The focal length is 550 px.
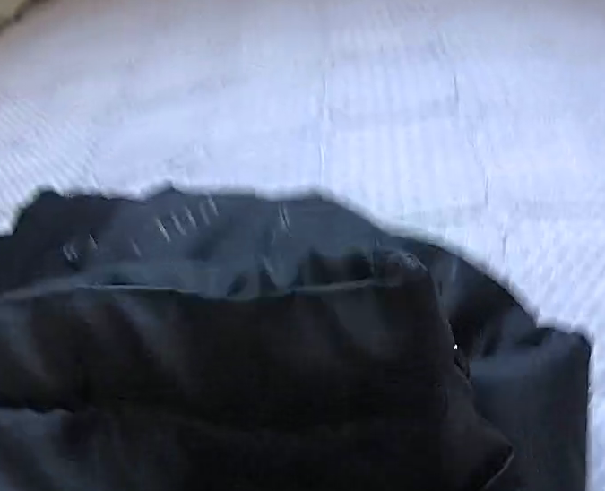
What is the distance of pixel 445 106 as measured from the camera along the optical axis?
27.6cm

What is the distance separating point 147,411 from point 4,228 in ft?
0.785

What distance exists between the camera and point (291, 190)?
253 mm

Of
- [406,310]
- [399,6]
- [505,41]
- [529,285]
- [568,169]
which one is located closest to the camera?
[406,310]

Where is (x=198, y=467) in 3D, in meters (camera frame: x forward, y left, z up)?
(0.111, 0.023, -0.047)

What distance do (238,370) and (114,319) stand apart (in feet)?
0.100

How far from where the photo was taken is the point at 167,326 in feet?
0.363

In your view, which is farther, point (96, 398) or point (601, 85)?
point (601, 85)

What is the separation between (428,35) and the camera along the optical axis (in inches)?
13.39

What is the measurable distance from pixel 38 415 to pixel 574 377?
0.140 m

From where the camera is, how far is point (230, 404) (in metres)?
0.110

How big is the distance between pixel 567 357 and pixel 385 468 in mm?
67

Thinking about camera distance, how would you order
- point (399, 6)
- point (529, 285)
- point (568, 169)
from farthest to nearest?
point (399, 6) → point (568, 169) → point (529, 285)

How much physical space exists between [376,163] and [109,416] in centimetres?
17.6

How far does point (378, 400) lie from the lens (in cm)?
10.3

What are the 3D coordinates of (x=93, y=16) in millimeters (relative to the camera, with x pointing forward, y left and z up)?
(521, 211, 253)

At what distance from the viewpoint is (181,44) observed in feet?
1.344

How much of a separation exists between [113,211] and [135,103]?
152mm

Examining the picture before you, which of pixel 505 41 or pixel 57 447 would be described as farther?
pixel 505 41

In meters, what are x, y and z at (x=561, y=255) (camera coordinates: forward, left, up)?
(0.197, -0.099, 0.000)

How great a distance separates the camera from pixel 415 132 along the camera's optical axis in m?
0.265

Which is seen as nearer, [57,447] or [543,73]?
[57,447]

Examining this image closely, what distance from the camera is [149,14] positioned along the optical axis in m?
0.479
